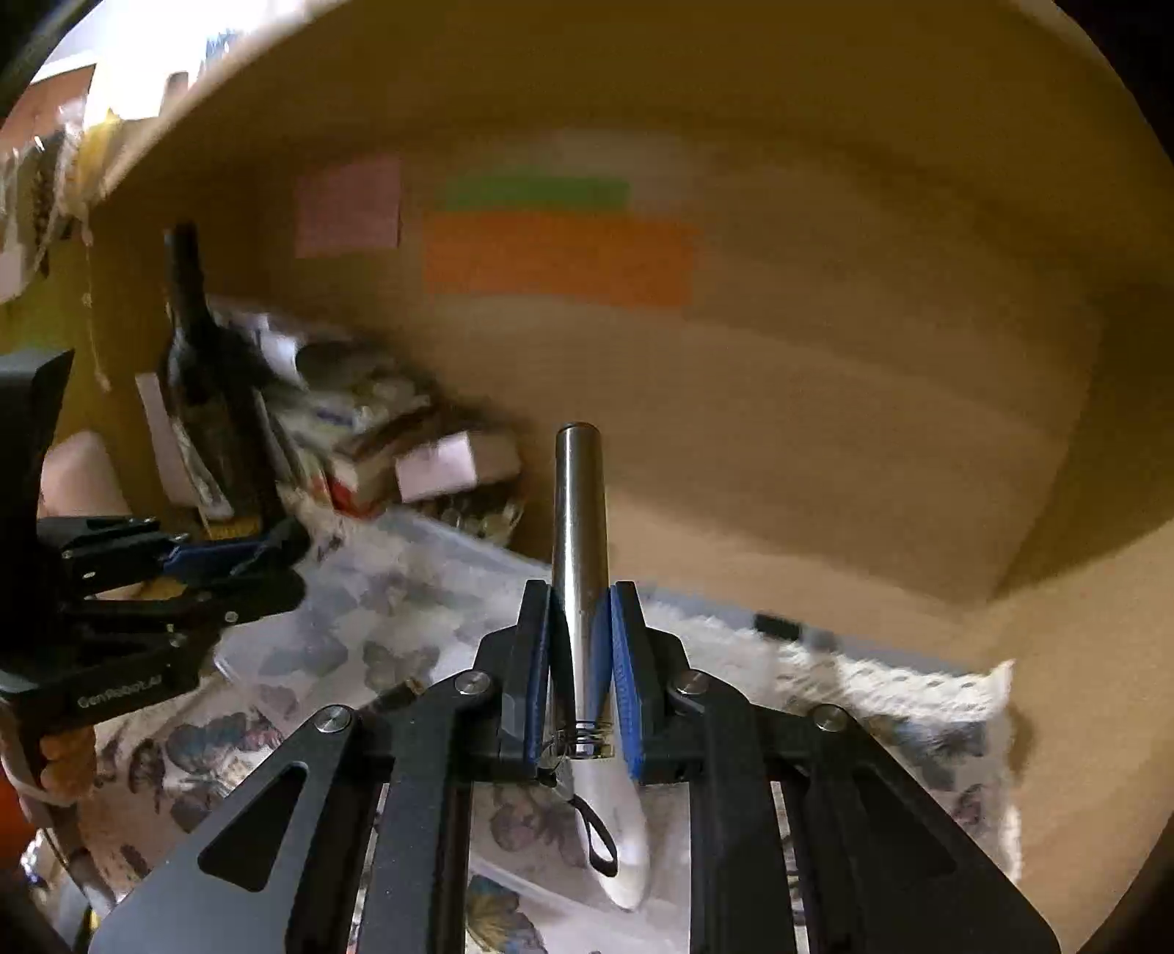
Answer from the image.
the shiny metal cylinder located at (580, 647) width across (metres): 0.014
closest between the dark bottle located at (193, 372) and the shiny metal cylinder located at (580, 647): shiny metal cylinder
